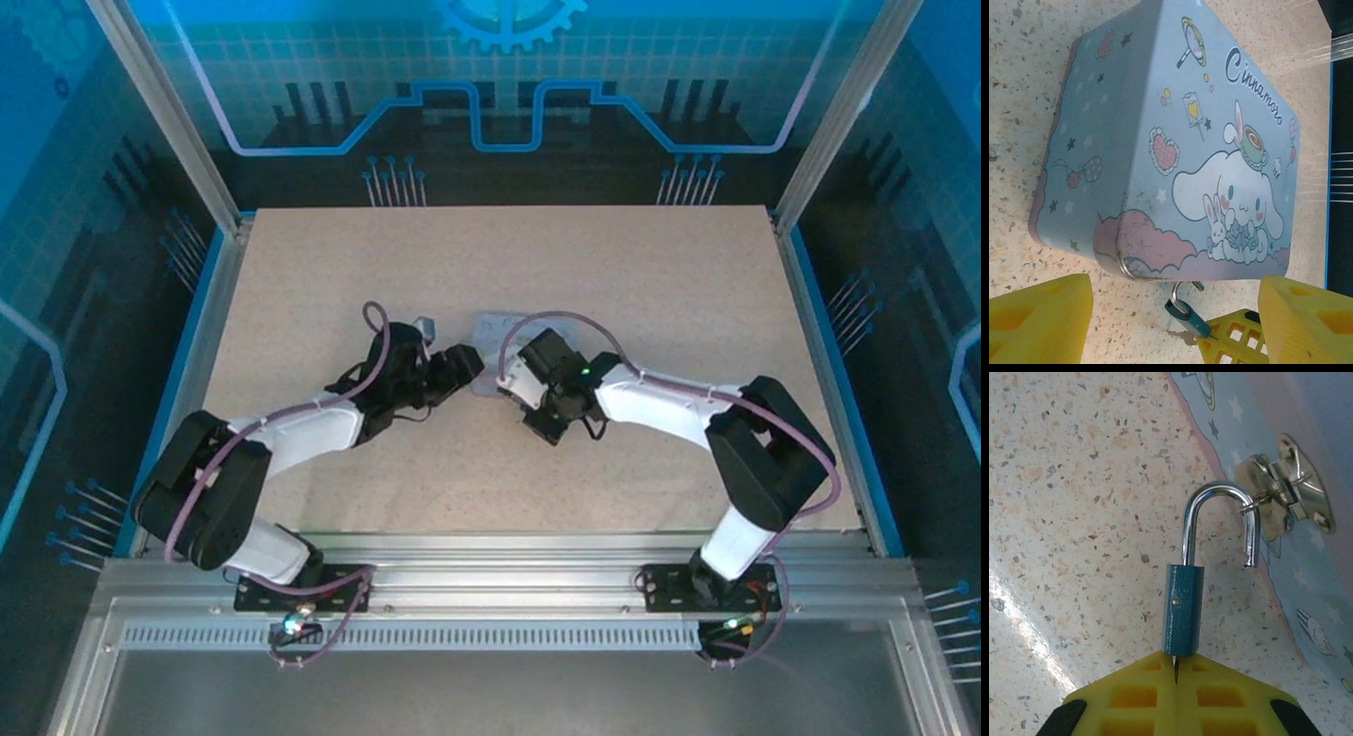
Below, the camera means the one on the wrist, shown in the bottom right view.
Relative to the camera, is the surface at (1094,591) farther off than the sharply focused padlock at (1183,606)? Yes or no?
Yes
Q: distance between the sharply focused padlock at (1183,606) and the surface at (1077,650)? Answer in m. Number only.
0.067
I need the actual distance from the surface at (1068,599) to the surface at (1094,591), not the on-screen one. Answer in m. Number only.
0.011
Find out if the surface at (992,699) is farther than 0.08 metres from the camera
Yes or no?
Yes
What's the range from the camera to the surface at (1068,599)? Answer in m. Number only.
0.122
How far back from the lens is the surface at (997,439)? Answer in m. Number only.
0.116
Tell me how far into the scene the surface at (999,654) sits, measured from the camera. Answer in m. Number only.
0.121
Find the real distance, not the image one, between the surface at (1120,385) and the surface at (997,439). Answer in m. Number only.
0.052
